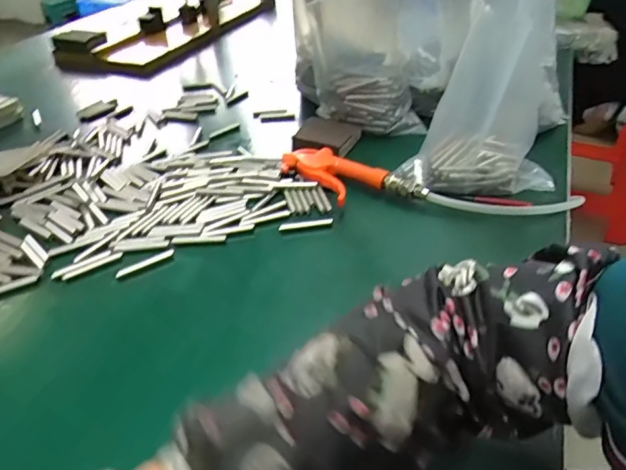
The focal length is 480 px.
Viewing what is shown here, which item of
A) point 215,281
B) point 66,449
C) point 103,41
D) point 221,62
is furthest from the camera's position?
point 221,62

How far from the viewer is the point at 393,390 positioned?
229 mm

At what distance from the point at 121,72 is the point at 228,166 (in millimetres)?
534

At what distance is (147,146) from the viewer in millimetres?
736

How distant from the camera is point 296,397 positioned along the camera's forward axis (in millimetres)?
227

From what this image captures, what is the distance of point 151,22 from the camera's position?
1.15 m

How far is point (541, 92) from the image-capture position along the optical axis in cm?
72.7

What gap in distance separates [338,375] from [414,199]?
352mm

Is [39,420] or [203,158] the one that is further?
[203,158]

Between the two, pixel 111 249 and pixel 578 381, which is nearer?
pixel 578 381

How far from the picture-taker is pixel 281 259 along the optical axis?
0.50 m

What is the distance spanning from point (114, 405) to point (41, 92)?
2.905 feet

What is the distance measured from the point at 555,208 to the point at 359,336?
1.280 feet

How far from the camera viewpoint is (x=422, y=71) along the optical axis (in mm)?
718

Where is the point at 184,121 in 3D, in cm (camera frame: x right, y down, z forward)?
(-21.0, -18.6, 78.9)

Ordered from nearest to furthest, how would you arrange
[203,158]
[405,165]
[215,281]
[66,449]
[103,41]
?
[66,449]
[215,281]
[405,165]
[203,158]
[103,41]

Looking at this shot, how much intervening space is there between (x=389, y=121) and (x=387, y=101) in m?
0.03

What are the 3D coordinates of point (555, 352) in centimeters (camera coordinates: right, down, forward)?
(10.6, 5.1, 21.0)

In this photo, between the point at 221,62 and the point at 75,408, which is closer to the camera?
the point at 75,408

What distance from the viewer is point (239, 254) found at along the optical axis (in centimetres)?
50.6

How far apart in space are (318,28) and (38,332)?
1.586 feet

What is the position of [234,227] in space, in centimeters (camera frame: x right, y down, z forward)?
(-8.7, -0.8, 53.1)

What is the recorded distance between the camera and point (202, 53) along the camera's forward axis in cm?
124.6
